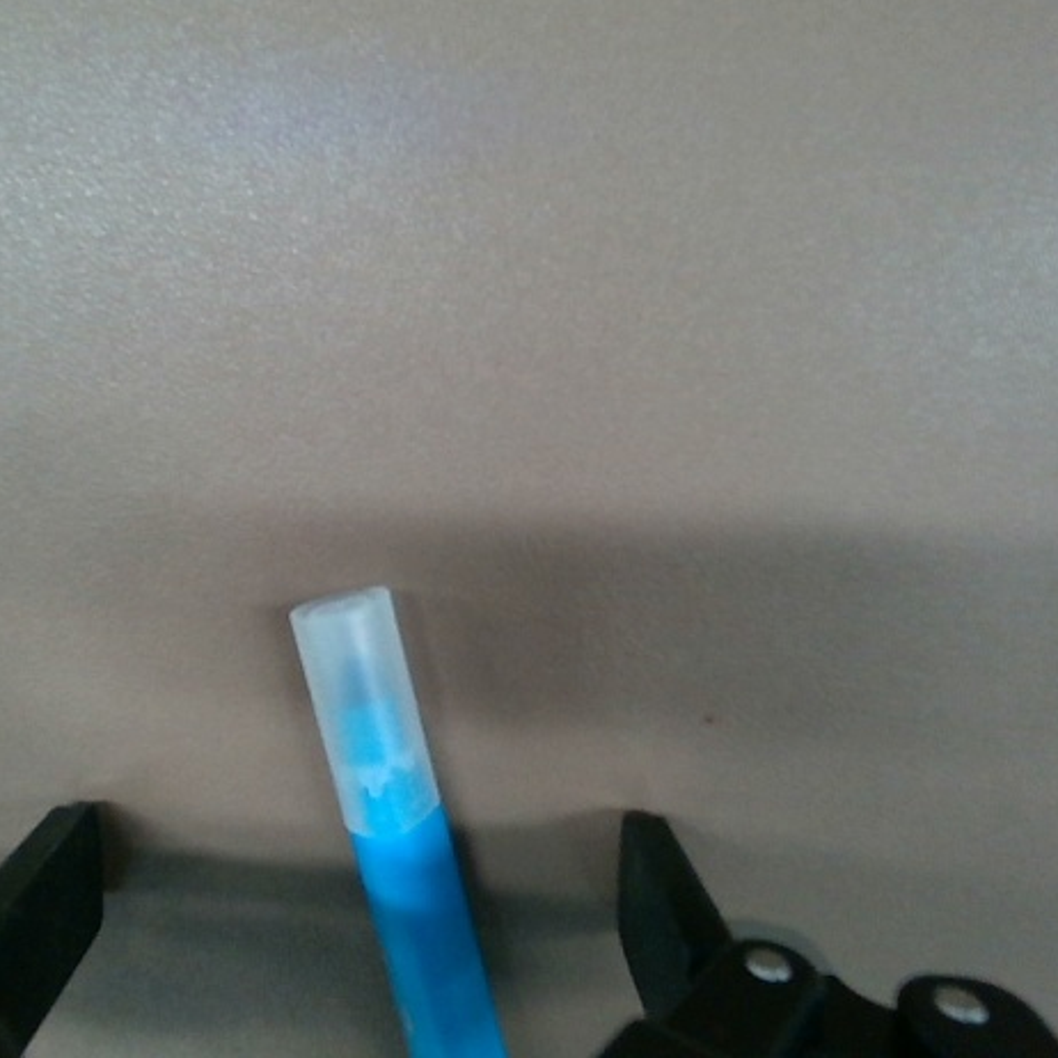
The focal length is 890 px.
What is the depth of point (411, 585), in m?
0.140
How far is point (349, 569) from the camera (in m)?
0.140
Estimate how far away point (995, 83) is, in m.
0.129
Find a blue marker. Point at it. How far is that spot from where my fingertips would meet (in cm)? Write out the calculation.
Where the fingertips would meet: at (368, 834), depth ≈ 16.4 cm
Blue marker: at (346, 635), depth ≈ 13.6 cm
Ahead = object depth − fingertip depth = 13.6 − 16.4 = -2.8 cm
Right of the fingertips ≈ -0.1 cm
Down from the fingertips ≈ -4.1 cm
Straight-line distance = √(ahead² + right² + down²) = √((-2.8)² + (-0.1)² + (-4.1)²) = 5.0 cm
